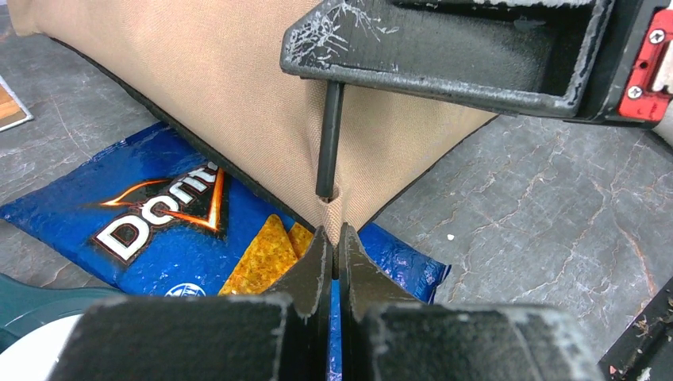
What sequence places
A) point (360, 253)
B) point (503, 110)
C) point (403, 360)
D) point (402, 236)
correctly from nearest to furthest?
point (403, 360), point (503, 110), point (360, 253), point (402, 236)

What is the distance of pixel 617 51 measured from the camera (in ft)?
0.224

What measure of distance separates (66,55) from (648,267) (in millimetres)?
687

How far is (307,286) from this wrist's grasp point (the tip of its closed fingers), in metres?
0.067

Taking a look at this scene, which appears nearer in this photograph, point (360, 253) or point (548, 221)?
point (360, 253)

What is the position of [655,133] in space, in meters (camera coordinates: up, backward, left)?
(0.084, -0.496, -0.458)

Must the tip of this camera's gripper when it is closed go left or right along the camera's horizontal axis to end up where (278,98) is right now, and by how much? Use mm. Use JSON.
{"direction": "left", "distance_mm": 31}

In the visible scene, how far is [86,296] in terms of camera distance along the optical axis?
0.219 meters

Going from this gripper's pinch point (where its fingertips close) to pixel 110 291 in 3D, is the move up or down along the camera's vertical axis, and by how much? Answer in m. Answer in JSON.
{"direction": "down", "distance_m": 0.047}

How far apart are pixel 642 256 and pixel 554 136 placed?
176mm

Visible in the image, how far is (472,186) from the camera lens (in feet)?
1.236

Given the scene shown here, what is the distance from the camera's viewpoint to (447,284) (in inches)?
11.85

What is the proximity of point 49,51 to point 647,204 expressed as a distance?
73.4 centimetres

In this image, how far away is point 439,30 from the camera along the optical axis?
0.306ft

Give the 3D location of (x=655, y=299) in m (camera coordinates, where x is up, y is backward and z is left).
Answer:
(-0.106, -0.332, -0.307)

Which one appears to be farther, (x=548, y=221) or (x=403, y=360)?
(x=548, y=221)

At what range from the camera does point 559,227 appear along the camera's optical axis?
362 mm

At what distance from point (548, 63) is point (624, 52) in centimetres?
2.1

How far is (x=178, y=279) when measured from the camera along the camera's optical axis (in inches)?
8.81

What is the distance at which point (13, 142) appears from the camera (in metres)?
0.320

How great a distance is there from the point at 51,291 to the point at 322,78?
0.233 meters

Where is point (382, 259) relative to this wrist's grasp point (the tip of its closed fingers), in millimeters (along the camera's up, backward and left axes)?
(-37, -133, -35)

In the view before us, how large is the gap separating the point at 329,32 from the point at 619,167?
0.494 meters

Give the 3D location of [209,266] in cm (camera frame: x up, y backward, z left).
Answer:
(-5.1, -23.1, 9.0)

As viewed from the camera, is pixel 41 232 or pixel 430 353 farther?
pixel 41 232

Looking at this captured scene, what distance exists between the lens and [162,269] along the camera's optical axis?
8.89 inches

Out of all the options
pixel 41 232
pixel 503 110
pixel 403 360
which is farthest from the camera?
pixel 41 232
